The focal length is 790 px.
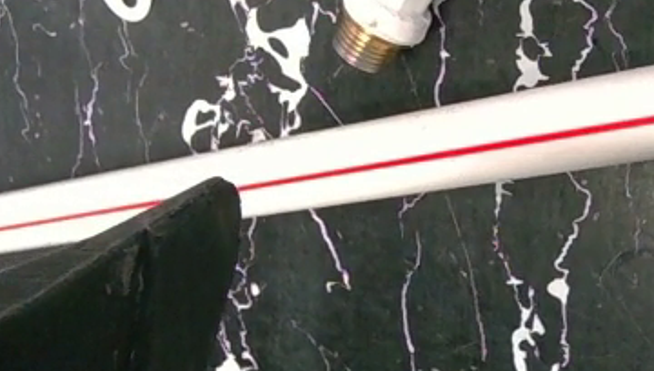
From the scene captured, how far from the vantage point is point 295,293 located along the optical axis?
30.6cm

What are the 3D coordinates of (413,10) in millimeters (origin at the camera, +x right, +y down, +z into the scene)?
(25, -51, 229)

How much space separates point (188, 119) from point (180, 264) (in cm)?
19.2

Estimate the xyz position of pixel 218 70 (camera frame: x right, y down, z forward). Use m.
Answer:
(-0.038, -0.043, 0.300)

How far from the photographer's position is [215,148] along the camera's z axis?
311mm

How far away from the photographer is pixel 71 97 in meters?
0.35

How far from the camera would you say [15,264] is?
396 mm

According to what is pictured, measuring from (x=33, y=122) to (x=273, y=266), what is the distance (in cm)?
13.1

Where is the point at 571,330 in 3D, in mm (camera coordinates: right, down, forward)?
(77, 46, 244)

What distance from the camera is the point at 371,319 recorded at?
0.948ft

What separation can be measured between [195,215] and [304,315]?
0.18m

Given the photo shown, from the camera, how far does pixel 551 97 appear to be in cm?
20.6

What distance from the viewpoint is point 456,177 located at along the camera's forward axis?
227mm

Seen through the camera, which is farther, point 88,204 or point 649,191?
point 88,204

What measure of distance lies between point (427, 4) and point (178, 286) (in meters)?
0.13

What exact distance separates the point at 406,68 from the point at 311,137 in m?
0.04

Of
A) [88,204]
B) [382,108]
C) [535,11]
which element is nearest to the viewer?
[535,11]

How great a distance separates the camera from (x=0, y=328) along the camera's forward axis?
0.09 metres

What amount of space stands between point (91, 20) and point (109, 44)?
1.3 centimetres

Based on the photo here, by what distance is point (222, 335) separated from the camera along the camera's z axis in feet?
1.09

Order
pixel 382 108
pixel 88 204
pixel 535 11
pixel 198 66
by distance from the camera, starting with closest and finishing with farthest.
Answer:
pixel 535 11 → pixel 382 108 → pixel 198 66 → pixel 88 204

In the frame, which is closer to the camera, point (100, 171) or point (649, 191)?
point (649, 191)

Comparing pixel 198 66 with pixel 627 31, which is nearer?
pixel 627 31
